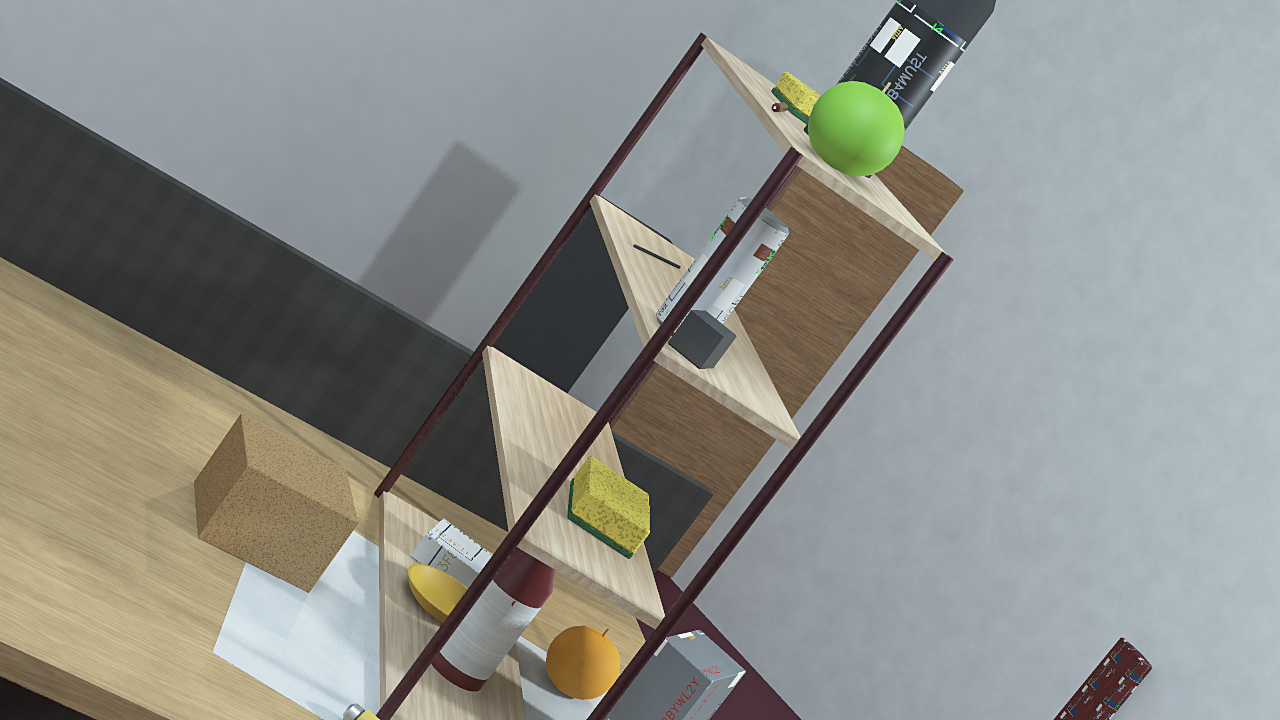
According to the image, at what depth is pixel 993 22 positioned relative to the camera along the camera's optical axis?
17.240 ft

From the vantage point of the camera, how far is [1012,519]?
4932 millimetres

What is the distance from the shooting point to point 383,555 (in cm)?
213.8

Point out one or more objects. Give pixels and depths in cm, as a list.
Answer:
- block [702, 339]: 178.0 cm
- box [274, 504]: 192.1 cm

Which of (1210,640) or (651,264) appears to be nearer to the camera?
(651,264)

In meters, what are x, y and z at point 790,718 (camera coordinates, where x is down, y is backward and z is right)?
(0.873, -5.099, 0.366)

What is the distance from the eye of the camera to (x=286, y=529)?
6.344 ft

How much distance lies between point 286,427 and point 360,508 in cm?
14.2

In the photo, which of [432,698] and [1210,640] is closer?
[432,698]

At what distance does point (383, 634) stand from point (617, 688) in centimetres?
26.1

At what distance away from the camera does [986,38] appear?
5257 mm

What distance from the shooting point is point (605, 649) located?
6.979 feet

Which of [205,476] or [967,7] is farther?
[205,476]

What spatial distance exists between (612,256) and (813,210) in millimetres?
3162

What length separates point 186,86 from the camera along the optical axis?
4747mm

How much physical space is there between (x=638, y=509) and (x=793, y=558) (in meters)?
3.35

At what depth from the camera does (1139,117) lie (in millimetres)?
4965

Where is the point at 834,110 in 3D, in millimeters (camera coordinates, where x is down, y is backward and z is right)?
(-207, -1740, 162)
